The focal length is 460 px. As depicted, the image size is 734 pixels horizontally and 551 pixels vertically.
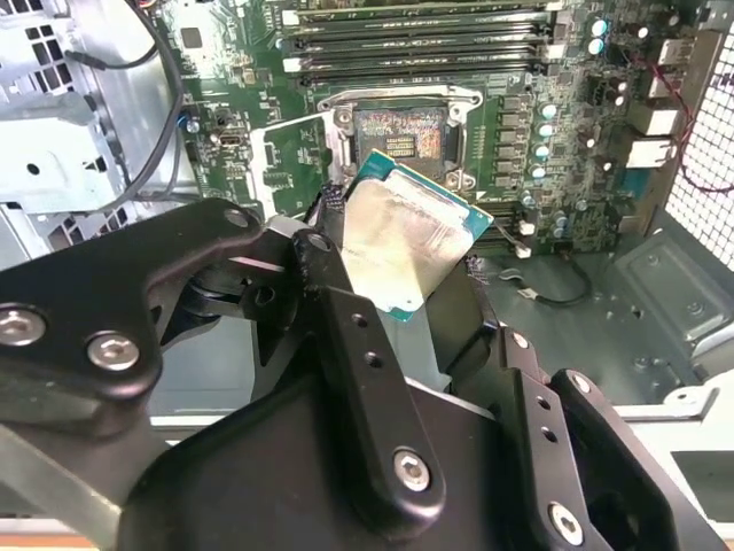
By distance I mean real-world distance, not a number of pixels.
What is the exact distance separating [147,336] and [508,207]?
296mm

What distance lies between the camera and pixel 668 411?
0.226m

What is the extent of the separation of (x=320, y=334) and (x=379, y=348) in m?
0.011

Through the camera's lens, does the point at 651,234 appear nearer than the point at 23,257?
No

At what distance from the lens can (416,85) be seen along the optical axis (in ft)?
0.907

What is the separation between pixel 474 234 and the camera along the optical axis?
5.64 inches

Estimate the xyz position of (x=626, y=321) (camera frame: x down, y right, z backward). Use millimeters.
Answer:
(30, 160, -277)

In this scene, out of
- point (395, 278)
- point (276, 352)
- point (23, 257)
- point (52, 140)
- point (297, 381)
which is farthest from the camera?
point (23, 257)

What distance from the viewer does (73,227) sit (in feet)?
0.926

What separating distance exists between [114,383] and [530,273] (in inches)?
12.45

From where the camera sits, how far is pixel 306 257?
105 millimetres

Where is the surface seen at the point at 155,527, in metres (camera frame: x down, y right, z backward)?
(0.028, -0.023, -0.050)

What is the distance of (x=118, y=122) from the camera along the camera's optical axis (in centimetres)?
30.9

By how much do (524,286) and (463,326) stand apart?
209 millimetres

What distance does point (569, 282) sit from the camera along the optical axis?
0.320 metres

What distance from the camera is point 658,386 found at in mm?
235

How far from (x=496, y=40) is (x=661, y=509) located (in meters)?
0.253

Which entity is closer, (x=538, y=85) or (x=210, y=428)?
(x=210, y=428)

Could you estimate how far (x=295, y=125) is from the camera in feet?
0.966

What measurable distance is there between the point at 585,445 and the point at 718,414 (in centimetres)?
18.4

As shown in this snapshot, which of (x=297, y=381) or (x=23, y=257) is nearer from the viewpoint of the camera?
(x=297, y=381)

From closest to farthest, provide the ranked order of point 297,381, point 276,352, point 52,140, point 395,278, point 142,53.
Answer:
1. point 297,381
2. point 276,352
3. point 395,278
4. point 52,140
5. point 142,53

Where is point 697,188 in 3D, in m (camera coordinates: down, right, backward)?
(-0.047, 0.186, -0.251)
